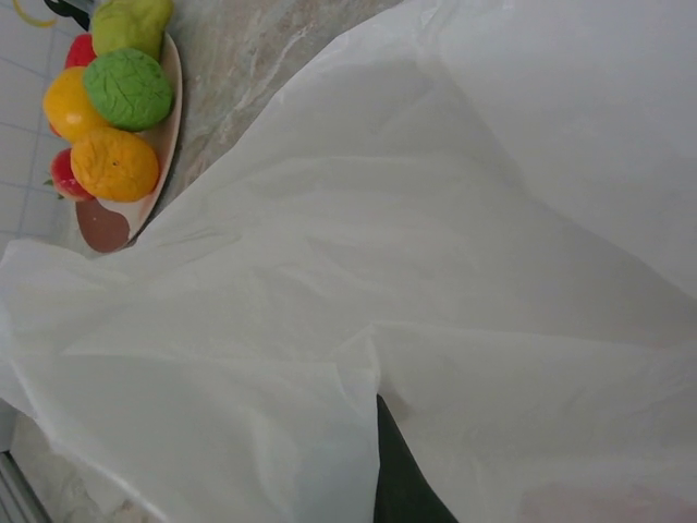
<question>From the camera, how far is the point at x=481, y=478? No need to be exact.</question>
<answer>19 cm.</answer>
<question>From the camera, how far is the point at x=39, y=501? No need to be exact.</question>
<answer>52 cm.</answer>
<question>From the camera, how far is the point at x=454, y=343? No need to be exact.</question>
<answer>20 cm.</answer>
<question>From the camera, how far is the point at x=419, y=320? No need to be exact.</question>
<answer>21 cm.</answer>
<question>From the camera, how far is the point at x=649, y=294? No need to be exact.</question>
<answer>16 cm.</answer>
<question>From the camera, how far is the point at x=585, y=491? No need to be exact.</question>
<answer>16 cm.</answer>
